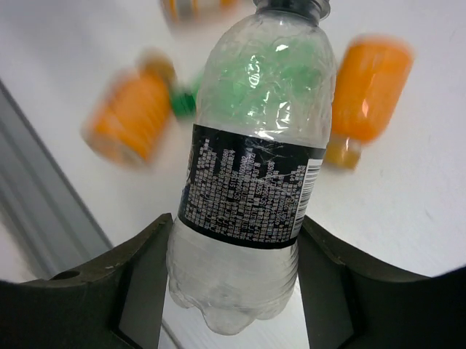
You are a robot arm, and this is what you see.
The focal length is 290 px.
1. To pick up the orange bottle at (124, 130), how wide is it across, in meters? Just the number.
0.057
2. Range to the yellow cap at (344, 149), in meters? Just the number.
0.271
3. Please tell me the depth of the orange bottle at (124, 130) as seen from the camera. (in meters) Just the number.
0.255
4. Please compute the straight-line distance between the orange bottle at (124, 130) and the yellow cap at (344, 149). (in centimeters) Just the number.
20.4
